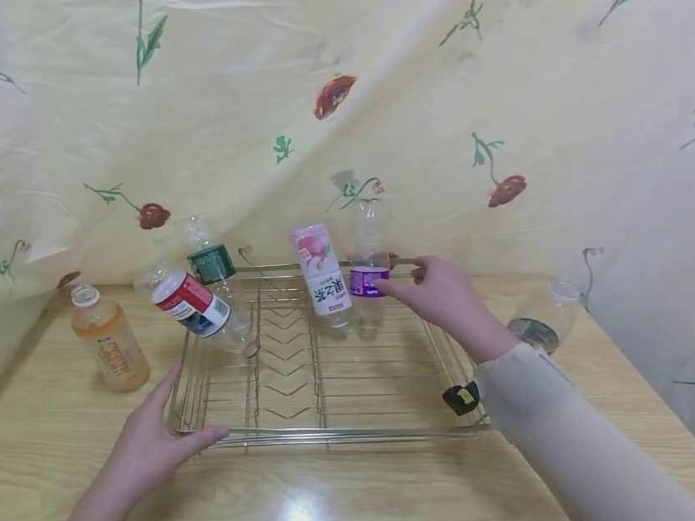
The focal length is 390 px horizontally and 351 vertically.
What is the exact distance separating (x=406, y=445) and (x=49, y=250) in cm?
61.7

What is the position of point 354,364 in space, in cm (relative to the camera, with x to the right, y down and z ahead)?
(1.0, 18.4, 63.8)

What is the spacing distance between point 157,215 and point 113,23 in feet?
1.06

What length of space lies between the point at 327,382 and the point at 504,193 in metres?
0.44

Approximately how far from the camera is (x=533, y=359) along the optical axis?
1.309 ft

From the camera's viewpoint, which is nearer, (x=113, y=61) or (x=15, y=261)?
(x=113, y=61)

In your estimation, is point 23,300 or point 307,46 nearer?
point 307,46

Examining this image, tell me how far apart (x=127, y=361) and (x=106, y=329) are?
8.4 cm

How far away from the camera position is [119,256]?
679mm

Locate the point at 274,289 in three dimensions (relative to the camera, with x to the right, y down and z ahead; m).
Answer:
(-0.131, 0.058, 0.691)

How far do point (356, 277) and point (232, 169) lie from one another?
27.4 cm

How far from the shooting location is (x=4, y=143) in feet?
1.41

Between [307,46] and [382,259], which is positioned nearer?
[307,46]

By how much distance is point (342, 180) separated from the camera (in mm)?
643

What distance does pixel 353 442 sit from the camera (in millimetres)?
548

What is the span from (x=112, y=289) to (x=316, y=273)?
446 millimetres

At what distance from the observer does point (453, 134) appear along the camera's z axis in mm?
616

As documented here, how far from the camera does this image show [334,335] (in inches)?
27.35

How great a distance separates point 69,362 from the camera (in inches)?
23.45

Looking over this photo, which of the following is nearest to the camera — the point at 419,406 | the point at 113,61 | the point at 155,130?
the point at 113,61

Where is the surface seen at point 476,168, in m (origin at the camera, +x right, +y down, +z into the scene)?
(0.200, -0.161, 0.658)

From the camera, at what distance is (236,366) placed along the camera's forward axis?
2.018ft

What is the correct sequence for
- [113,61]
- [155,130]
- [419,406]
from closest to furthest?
[113,61] → [155,130] → [419,406]
